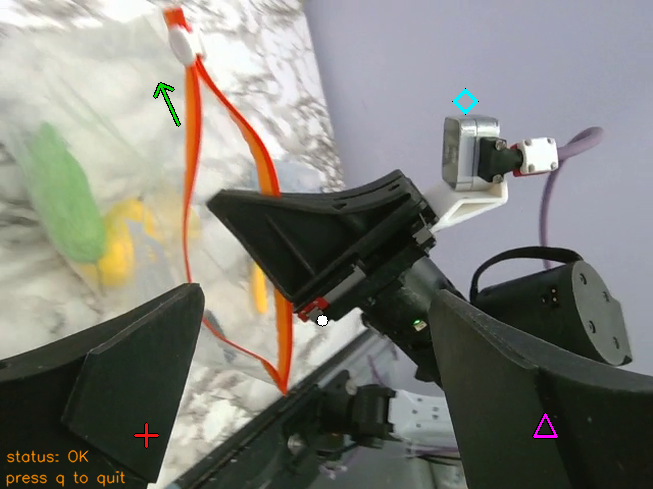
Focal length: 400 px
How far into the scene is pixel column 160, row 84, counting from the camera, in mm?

509

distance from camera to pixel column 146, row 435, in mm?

106

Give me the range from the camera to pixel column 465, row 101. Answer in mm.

752

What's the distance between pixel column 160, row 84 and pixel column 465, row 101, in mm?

537

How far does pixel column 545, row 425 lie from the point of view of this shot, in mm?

68

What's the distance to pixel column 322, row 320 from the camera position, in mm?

239

